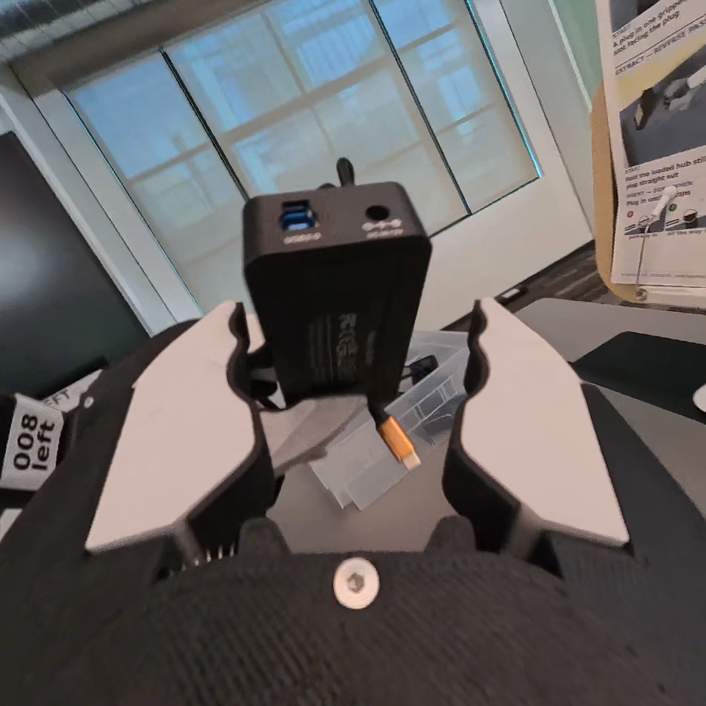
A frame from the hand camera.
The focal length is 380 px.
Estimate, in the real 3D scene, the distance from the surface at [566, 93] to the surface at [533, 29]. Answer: ~20.6 inches
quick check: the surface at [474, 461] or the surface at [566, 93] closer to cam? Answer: The surface at [474, 461]
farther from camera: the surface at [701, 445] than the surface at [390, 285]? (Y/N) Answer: Y
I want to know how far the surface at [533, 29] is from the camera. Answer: ~101.4 inches
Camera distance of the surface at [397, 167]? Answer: ~114.1 inches
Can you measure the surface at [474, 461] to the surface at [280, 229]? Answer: ~2.8 inches
